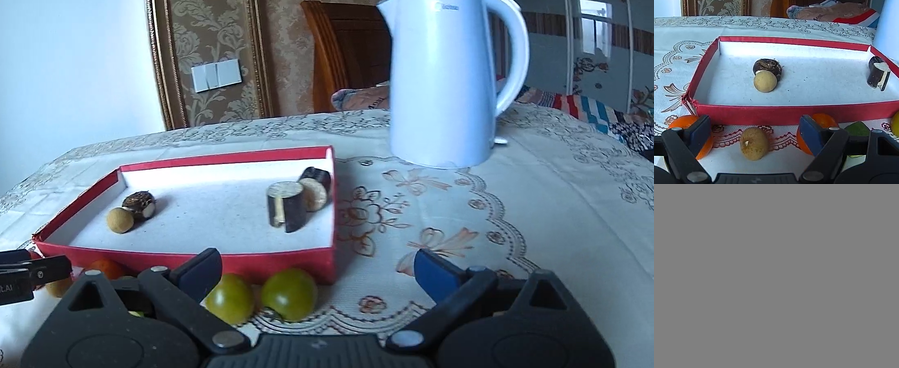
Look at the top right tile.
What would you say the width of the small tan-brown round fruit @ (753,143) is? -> 0.03 m
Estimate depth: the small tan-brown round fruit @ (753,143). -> 0.16 m
